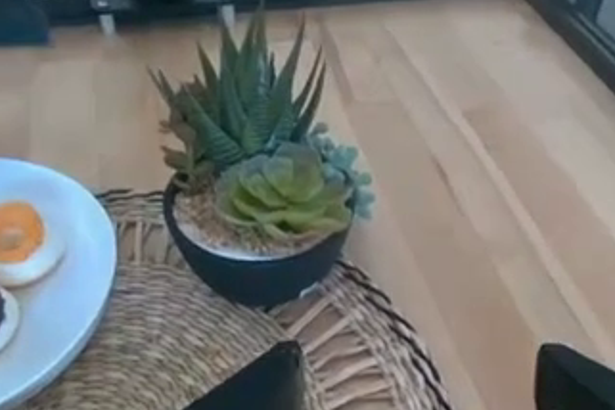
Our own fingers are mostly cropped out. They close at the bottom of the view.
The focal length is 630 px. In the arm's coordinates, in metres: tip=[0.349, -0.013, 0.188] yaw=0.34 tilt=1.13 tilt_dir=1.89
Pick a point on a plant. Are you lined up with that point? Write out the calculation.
Plant: pixel (251, 150)
Where the gripper would land if lowered vertically: below the picture
Offset right in the picture: about -0.064 m
Offset up in the picture: about 0.212 m
Picture right, in the arm's axes = (cos(yaw), sin(yaw)) = (cos(0.34), sin(0.34)) = (0.943, 0.333)
Picture up, in the arm's axes = (-sin(yaw), cos(yaw)) = (-0.333, 0.943)
Move = offset right * picture right + offset up * picture up = -0.064 * (0.943, 0.333) + 0.212 * (-0.333, 0.943) = (-0.131, 0.179) m
Target = tip + move = (0.349, -0.013) + (-0.131, 0.179) = (0.218, 0.166) m
Length of the move = sqrt((-0.131)^2 + 0.179^2) = 0.222 m
Lined up (within 0.02 m)? 0.222 >= 0.02, so no
